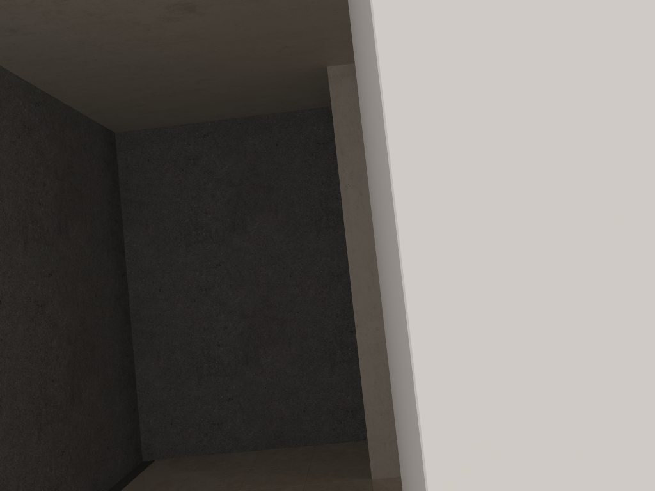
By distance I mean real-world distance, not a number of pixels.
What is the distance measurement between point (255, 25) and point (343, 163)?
977mm

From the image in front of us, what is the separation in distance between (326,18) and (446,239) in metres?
2.67

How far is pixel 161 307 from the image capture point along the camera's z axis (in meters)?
4.28

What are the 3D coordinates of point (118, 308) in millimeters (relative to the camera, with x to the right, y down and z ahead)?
(-1511, 456, 4105)

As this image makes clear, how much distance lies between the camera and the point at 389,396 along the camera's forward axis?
11.0 feet

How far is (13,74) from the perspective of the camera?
122 inches

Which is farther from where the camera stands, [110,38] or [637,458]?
[110,38]

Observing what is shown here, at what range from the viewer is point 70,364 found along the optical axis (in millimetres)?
3358

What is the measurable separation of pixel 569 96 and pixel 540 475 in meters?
0.29

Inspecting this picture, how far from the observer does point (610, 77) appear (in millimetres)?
434

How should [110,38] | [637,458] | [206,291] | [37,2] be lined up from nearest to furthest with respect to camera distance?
[637,458] < [37,2] < [110,38] < [206,291]

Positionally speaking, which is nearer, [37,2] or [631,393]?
[631,393]

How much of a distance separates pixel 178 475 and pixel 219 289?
1.31 meters

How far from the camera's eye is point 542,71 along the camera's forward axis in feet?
1.44

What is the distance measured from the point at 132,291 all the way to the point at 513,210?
4.21 metres

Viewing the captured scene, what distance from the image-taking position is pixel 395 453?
11.0 feet

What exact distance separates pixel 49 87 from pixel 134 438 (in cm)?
248

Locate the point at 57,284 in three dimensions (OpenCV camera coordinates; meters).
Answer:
(-1.58, 0.23, 3.31)

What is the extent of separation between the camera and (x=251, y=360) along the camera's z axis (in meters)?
4.22

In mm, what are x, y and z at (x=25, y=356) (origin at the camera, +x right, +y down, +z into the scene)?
(-1561, 573, 2930)

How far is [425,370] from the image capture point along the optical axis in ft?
1.41

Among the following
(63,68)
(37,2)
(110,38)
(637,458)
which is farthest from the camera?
(63,68)

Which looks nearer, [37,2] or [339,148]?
[37,2]
